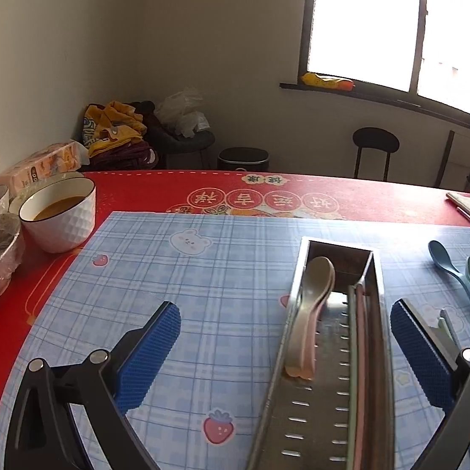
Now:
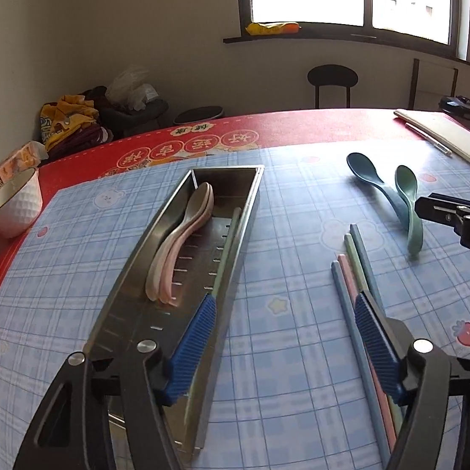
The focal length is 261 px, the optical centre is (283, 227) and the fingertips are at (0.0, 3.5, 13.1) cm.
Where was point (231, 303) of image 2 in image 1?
[379, 381]
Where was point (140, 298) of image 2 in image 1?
[282, 372]
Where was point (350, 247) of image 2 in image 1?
[445, 330]
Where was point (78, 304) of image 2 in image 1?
[181, 371]
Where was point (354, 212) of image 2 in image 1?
[440, 297]
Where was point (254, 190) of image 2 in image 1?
[376, 276]
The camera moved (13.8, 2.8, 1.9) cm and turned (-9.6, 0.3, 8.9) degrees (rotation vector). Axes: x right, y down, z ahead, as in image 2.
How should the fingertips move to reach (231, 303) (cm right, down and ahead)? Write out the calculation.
Same point in image 1: (379, 381)
Lens distortion: too large to triangulate
Depth ≈ 19.2 cm
Right of the camera ≈ -4.0 cm
Down from the camera ≈ 5.8 cm
Offset = (right, down, depth) - fingertips = (-4.0, 5.8, 19.2) - (0.0, 3.5, 13.1) = (-4.0, 2.3, 6.1) cm
Would the fingertips close on that exact spot? no
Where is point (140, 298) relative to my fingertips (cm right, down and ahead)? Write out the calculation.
Same point in image 1: (282, 372)
Lens distortion: too large to triangulate
Depth ≈ 19.8 cm
Right of the camera ≈ -12.5 cm
Down from the camera ≈ 6.2 cm
Offset = (right, down, depth) - fingertips = (-12.5, 6.2, 19.8) - (0.0, 3.5, 13.1) = (-12.5, 2.7, 6.7) cm
Would the fingertips close on that exact spot? no
